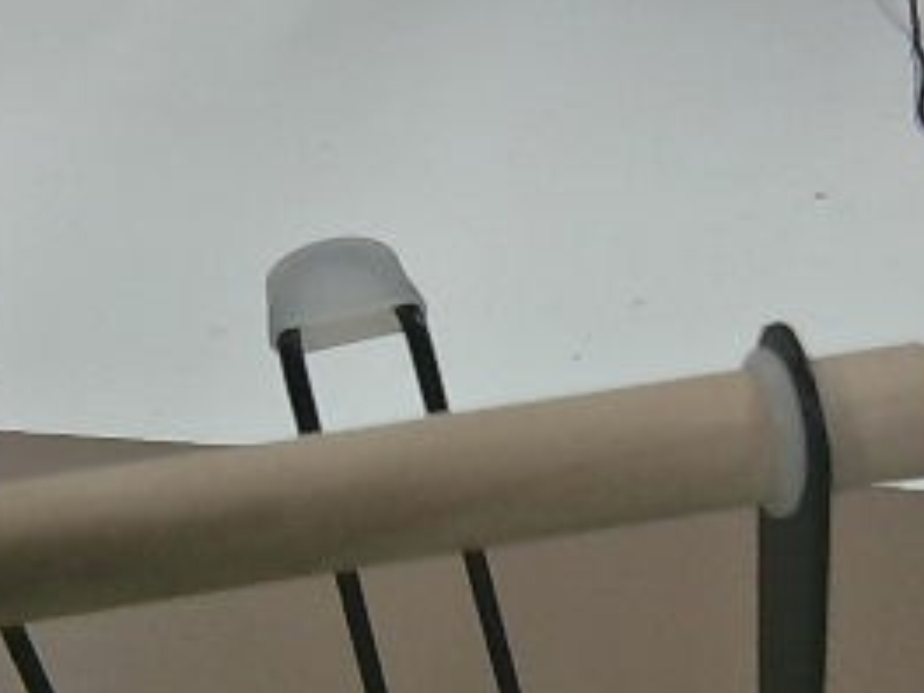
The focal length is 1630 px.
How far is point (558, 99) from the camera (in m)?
0.80
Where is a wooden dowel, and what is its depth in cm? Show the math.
Position in the image: (208, 519)
Edge pixels: (68, 475), (90, 609)
Size in pixels = √((90 - 68)² + (609 - 475)²) = 136 px
Physical size ≈ 1.3 cm
Depth = focal length · physical size / size in pixels = 1630 · 1.3 / 136 = 15.6 cm
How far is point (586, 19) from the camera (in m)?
0.86
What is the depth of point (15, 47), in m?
0.90
